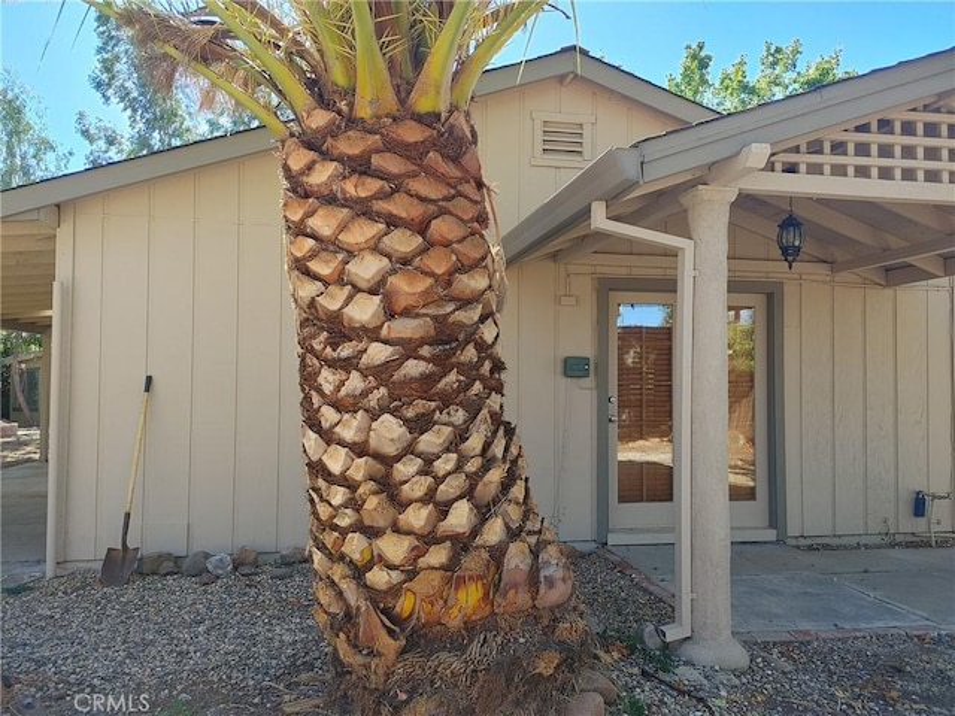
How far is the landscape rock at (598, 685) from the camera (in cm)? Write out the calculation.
Edge pixels: (580, 676), (617, 695)
Actual size ≈ 18.5 cm
Size in the image = √((617 - 580)² + (695 - 676)²) = 42 px
Focal length ≈ 680 px
Distance = focal length · actual size / size in the image = 680 · 18.5 / 42 = 299.5 cm
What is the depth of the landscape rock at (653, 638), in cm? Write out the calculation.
Edge pixels: (645, 622), (659, 651)
Actual size ≈ 17.2 cm
Size in the image = √((659 - 645)² + (651 - 622)²) = 32 px
Distance = focal length · actual size / size in the image = 680 · 17.2 / 32 = 365.5 cm
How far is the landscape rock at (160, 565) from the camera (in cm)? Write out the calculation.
Edge pixels: (137, 565), (177, 564)
Actual size ≈ 31.7 cm
Size in the image = √((177 - 137)² + (565 - 564)²) = 40 px
Distance = focal length · actual size / size in the image = 680 · 31.7 / 40 = 538.9 cm
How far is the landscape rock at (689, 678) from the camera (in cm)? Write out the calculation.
Edge pixels: (674, 668), (707, 687)
Actual size ≈ 18.9 cm
Size in the image = √((707 - 674)² + (687 - 668)²) = 38 px
Distance = focal length · actual size / size in the image = 680 · 18.9 / 38 = 338.2 cm
